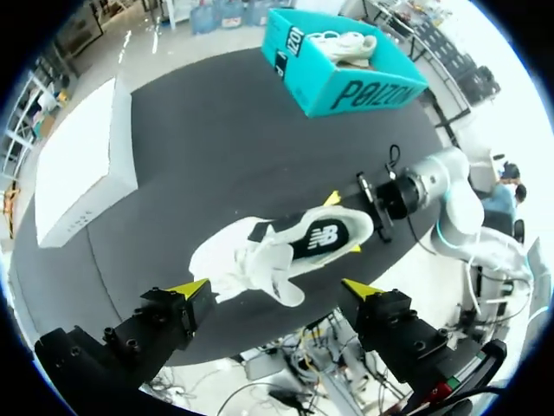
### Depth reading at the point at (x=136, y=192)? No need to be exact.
The camera depth at the point at (x=136, y=192) is 29 cm.

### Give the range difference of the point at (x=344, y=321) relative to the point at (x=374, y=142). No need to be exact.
The point at (x=344, y=321) is farther from the camera than the point at (x=374, y=142) by 51 cm.

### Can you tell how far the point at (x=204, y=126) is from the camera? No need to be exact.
The camera is separated from the point at (x=204, y=126) by 33 cm.

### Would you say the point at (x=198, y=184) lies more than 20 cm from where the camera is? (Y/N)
Y

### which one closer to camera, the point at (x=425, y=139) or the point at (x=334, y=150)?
Weighing the point at (x=425, y=139) against the point at (x=334, y=150) for camera distance, the nearer is the point at (x=334, y=150).

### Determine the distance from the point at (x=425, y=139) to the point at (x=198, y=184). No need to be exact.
Going straight from the point at (x=425, y=139) to the point at (x=198, y=184) covers 73 cm.

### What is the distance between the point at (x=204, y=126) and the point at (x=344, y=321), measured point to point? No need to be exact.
Measured point to point, the point at (x=204, y=126) and the point at (x=344, y=321) are 115 cm apart.

